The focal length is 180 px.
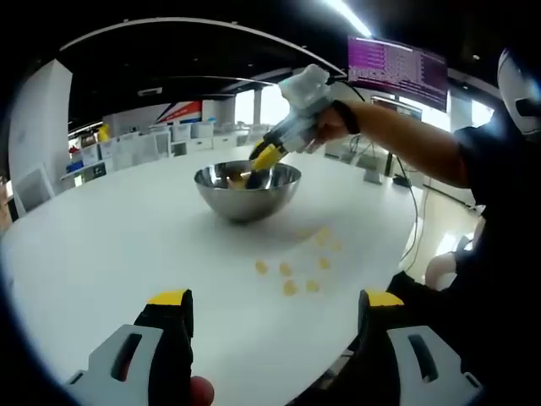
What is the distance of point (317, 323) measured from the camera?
156 millimetres

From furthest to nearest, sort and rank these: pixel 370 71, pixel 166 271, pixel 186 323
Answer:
pixel 370 71
pixel 166 271
pixel 186 323

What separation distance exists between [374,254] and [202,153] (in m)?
1.062

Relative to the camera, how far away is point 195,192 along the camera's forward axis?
45.9cm

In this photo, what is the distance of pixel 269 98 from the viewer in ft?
17.407

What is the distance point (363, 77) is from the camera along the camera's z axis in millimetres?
676

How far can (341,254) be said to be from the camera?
259 mm

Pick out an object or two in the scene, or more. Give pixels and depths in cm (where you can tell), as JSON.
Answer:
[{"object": "purple screen", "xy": [396, 66]}, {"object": "white table", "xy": [101, 254]}, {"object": "stainless steel bowl", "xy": [247, 193], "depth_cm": 24.5}]

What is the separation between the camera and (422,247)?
1376 millimetres

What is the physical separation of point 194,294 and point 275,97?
6.210 m

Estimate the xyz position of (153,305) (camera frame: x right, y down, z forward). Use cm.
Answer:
(-6.9, 5.6, 7.1)

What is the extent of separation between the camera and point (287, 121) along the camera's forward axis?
300 millimetres

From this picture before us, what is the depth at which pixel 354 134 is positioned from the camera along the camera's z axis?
280mm

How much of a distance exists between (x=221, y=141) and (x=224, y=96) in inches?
197.43

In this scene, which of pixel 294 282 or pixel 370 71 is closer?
pixel 294 282

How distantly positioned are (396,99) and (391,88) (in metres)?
0.088

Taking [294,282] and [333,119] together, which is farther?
[333,119]

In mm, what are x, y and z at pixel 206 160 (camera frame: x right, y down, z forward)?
(-354, -235, 847)
